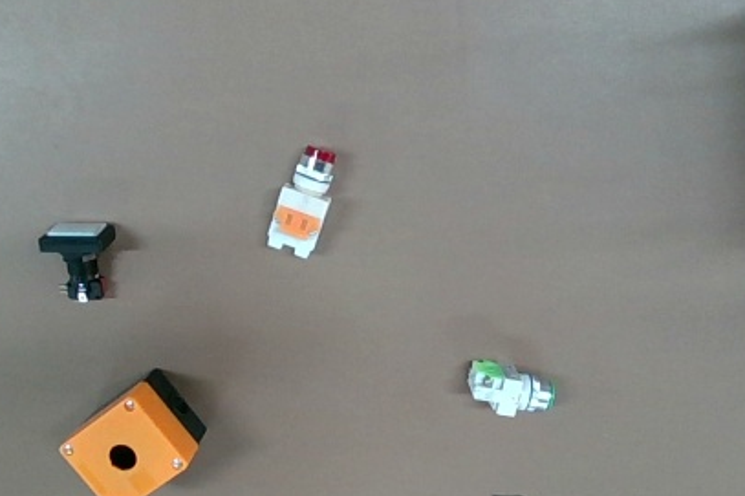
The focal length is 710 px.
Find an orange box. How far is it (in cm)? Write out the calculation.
Location: (138, 442)
Endpoints: (88, 484), (186, 405)
Size in the image = √((186 − 88)² + (484 − 405)²) = 126 px
Actual size ≈ 9.5 cm
Depth = focal length × actual size ÷ size in the image = 710 × 9.5 ÷ 126 = 53.5 cm
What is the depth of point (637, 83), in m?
0.519
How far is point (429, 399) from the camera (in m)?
0.582
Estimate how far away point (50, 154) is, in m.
0.561
